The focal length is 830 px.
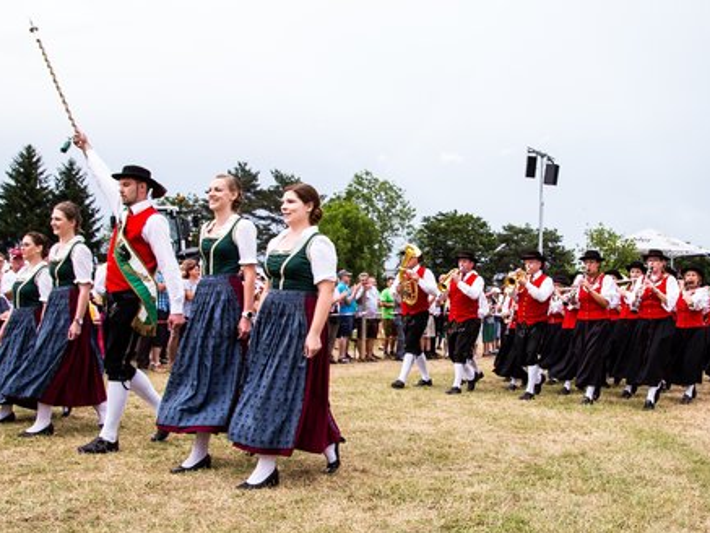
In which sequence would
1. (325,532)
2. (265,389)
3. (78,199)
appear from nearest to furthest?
(325,532) → (265,389) → (78,199)

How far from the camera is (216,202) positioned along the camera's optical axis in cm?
588

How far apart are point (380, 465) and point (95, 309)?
5.11m

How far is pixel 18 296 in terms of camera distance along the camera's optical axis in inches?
298

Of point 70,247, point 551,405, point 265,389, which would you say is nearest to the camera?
point 265,389

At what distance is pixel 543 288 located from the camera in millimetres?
11140

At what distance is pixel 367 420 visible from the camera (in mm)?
8525

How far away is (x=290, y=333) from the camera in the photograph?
18.3ft

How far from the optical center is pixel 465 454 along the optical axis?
6.68m

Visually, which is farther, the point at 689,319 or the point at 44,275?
the point at 689,319

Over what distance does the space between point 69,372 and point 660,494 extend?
15.8 ft

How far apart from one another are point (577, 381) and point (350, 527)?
6939 millimetres

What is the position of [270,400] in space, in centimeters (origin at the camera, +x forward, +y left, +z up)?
(550, 56, -88)

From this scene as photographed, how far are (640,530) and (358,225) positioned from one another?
6799cm

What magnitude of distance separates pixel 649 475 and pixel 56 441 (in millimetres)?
4635

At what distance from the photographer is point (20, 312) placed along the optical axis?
7.54 meters

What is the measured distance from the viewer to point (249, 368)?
5.71 metres

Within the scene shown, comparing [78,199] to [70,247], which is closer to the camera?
[70,247]

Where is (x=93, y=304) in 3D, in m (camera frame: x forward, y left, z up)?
(9.57, 3.01, -0.44)

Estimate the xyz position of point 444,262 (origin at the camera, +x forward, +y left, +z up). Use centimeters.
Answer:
(7815, -840, 39)

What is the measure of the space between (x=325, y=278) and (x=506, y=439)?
9.53ft

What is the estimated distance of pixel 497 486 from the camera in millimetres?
5533

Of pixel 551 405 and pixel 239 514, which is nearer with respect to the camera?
pixel 239 514
